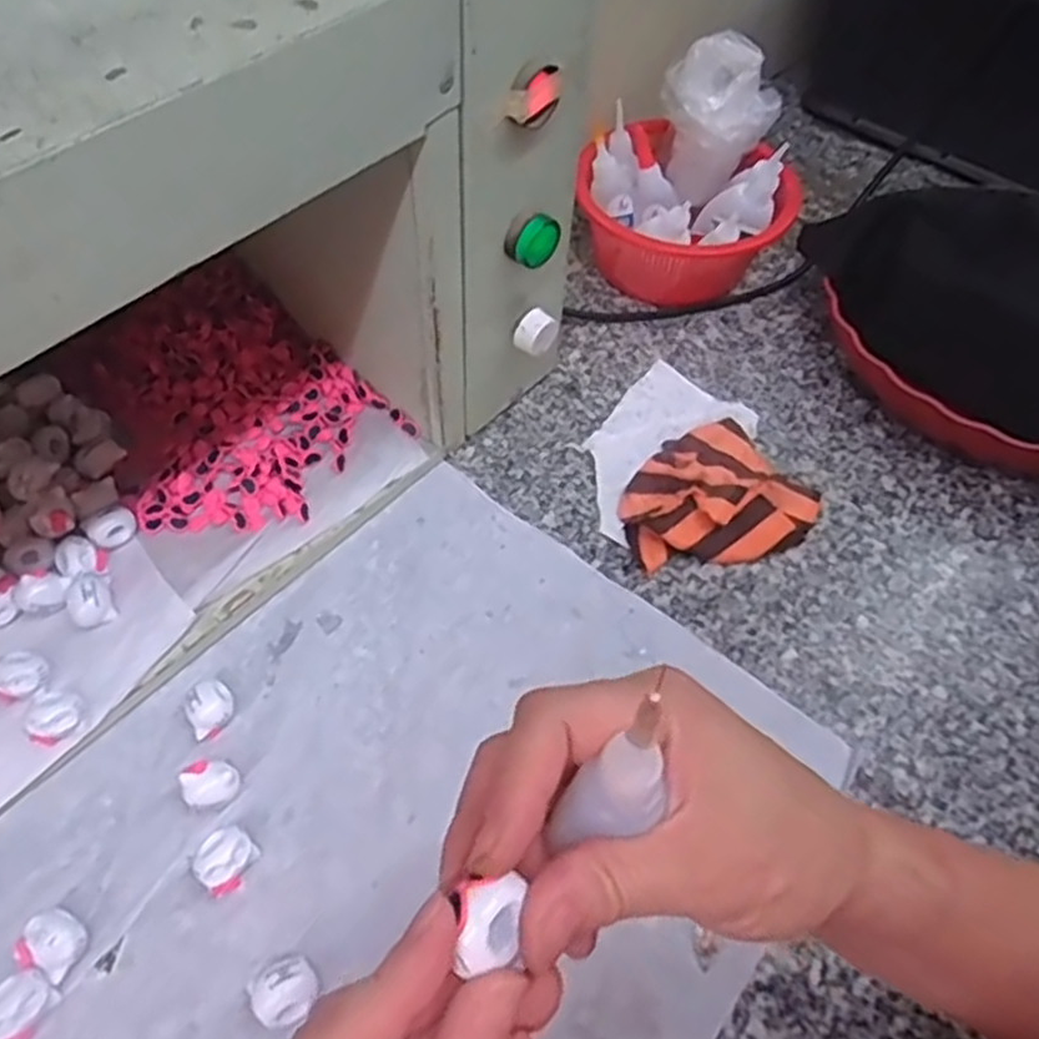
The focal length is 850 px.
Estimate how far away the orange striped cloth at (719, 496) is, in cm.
49.7
